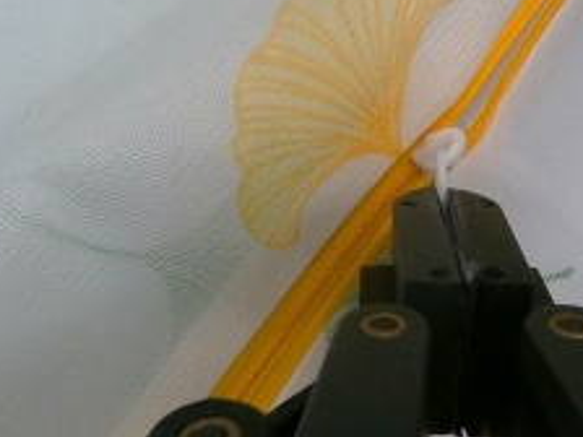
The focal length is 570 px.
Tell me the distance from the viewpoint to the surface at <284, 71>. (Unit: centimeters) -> It's 11.6 centimeters away.
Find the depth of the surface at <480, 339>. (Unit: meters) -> Depth: 0.079 meters.
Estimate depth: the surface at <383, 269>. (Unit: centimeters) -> It's 9.5 centimeters away.
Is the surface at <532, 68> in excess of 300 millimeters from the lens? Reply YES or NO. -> NO
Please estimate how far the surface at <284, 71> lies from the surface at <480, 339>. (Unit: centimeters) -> 6.6 centimeters
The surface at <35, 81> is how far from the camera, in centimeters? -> Roughly 12.1 centimeters.
